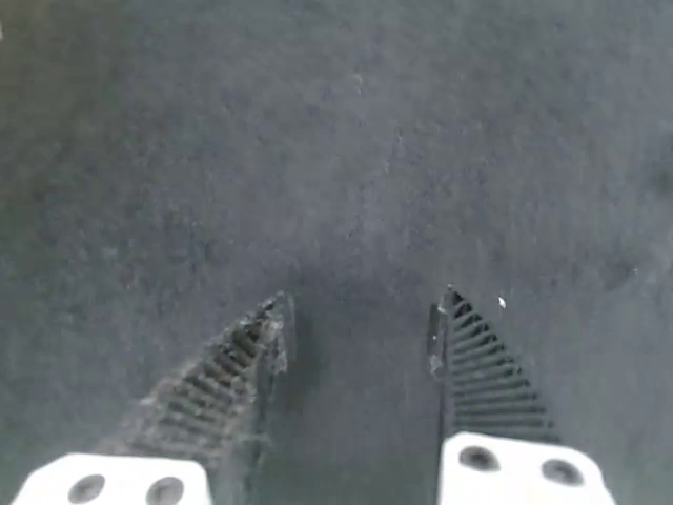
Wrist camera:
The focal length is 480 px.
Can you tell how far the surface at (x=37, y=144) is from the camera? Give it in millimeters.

109 millimeters

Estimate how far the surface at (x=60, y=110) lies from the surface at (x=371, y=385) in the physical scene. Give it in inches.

4.2 inches

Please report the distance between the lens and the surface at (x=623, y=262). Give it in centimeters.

16.4 centimeters

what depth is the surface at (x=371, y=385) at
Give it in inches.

5.5 inches

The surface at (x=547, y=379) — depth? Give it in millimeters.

159 millimeters

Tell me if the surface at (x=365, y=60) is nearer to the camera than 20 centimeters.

Yep

